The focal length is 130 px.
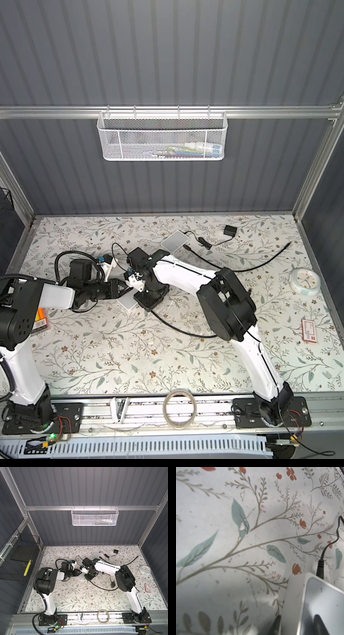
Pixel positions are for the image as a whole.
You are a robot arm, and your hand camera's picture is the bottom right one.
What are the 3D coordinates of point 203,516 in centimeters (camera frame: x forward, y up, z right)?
(9.6, 2.1, -3.4)

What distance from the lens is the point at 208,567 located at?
0.298 ft

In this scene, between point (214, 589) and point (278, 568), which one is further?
point (278, 568)

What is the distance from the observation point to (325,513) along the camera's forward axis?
17.1 centimetres

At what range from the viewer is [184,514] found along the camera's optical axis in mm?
92

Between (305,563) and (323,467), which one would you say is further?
(323,467)

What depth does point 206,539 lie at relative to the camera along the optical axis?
94 mm

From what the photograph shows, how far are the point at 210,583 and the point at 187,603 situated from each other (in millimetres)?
13

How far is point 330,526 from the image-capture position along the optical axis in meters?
0.171

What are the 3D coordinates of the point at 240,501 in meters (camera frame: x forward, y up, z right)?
(0.111, 0.037, -0.014)

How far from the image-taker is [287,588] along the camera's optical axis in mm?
110

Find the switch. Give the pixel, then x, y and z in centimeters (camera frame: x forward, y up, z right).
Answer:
(312, 603), at (9.0, -3.8, 3.9)

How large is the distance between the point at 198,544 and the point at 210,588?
26 mm

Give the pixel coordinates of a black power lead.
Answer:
(320,566)

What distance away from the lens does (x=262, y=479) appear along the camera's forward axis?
126 mm

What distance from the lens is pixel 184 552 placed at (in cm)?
8.7

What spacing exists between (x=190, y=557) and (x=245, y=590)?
37 mm

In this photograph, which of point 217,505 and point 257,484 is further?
point 257,484

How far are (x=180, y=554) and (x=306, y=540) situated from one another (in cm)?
11.0
